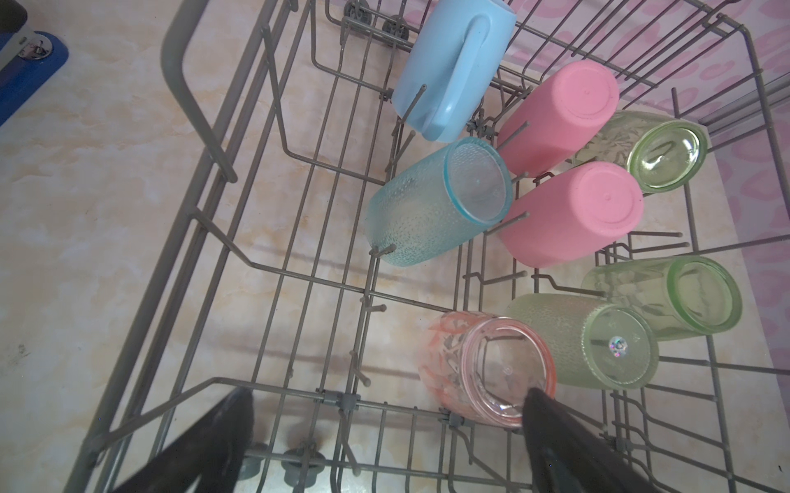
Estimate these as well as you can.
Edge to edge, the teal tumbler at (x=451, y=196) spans 6.4 cm.
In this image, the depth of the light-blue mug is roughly 21.8 cm.
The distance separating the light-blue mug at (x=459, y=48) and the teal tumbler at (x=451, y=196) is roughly 12.7 cm.
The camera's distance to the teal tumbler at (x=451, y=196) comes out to 17.2 cm.
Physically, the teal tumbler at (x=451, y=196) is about 12.6 cm in length.
